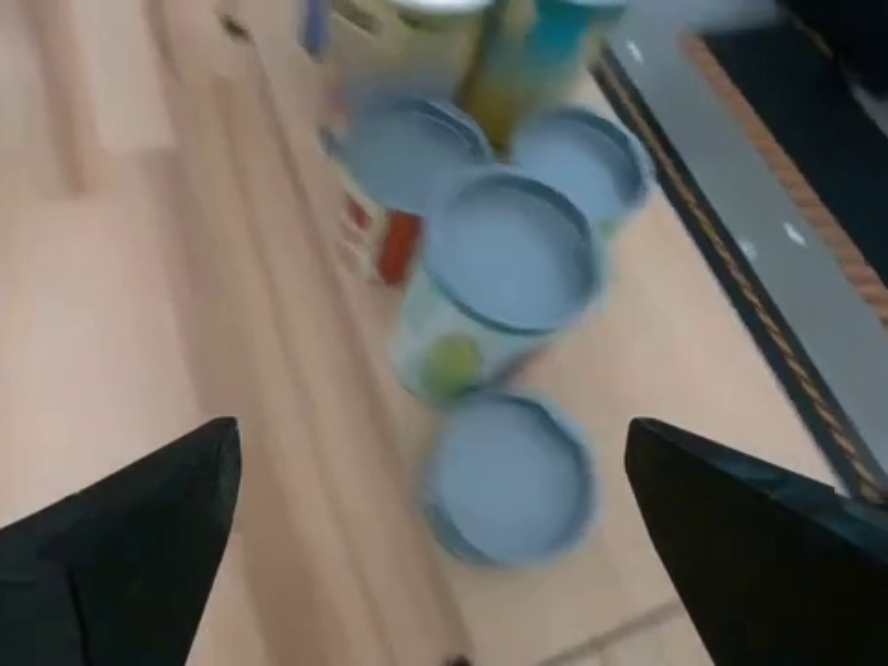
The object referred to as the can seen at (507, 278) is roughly 9 cm long.
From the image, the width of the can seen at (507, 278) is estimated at 6 cm.
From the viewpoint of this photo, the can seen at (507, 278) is 20 cm away.
